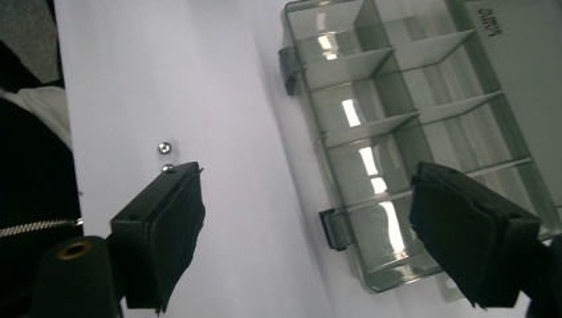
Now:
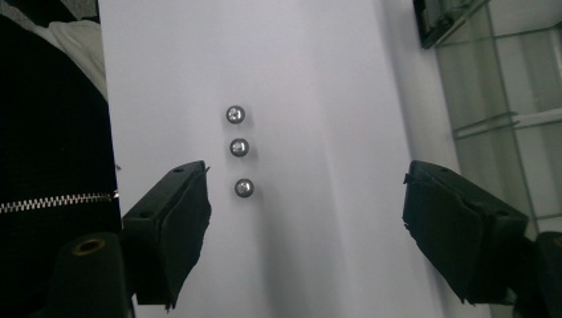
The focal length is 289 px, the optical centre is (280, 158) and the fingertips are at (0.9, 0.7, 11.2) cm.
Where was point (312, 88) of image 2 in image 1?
[219, 125]
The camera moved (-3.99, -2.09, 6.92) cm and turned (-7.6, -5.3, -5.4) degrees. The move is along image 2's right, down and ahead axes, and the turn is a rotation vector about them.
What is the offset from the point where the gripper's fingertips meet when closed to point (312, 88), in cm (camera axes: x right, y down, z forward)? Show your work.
Same point in image 1: (219, 125)
Lens distortion: small
Corrected for the turn = (219, 125) rotated by (7.6, 5.3, 5.4) degrees = (250, 82)
Shift in x = 250 - 312 = -62 px
Pixels from centre = 250 - 280 = -30 px
Depth = (focal length * move right - pixels from centre * move ahead) / shift = (289 * (-3.99) - (-30) * 6.92) / (-62) = (-1153.11 - (-207.6)) / (-62) = -945.51 / (-62) = 15.3 cm
Right of the camera = (x - centre x) * depth / focal length = (312 - 280) * 15.3 / 289 = 1.7 cm
Down from the camera = (y - centre y) * depth / focal length = (88 - 158) * 15.3 / 289 = -3.7 cm
From the fingertips = (right, down, depth) - fingertips = (1.7, -3.7, 15.3) - (0.9, 0.7, 11.2) = (0.8, -4.4, 4.1) cm
Between the fingers? no
